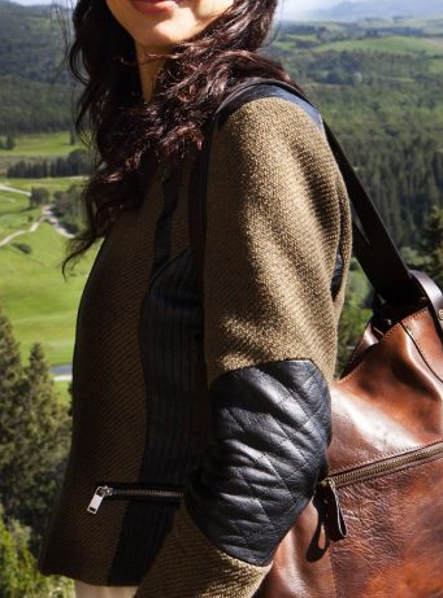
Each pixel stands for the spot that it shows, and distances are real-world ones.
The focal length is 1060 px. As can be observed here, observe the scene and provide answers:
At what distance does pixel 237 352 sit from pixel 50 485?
113 ft

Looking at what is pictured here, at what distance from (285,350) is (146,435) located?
25cm

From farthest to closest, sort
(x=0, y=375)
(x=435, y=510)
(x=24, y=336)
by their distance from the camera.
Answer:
(x=24, y=336)
(x=0, y=375)
(x=435, y=510)

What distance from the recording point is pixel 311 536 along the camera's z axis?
1152 millimetres

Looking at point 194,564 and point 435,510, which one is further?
point 435,510

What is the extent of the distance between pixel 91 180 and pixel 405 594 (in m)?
0.68

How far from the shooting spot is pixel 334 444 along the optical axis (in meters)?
1.19

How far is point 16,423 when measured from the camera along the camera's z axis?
35682 mm

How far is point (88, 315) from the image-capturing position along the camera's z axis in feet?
4.20

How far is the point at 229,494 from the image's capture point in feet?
3.38

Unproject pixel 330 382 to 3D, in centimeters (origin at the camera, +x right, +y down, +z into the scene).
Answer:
(12, 9, 118)

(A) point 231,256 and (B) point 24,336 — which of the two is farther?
(B) point 24,336

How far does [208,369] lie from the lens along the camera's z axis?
1066 mm

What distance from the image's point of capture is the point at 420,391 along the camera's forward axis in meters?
1.28

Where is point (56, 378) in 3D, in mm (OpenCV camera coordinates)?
(-9813, 4712, 62594)

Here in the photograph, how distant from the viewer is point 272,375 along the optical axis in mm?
1041

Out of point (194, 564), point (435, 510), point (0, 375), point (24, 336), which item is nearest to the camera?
point (194, 564)

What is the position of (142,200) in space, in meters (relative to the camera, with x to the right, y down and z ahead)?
(-0.10, -0.12, 1.27)

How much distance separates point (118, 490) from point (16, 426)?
3536cm

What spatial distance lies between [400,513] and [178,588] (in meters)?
0.30

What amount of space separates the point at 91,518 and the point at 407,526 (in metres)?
0.38

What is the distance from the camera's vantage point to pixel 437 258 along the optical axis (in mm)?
25219
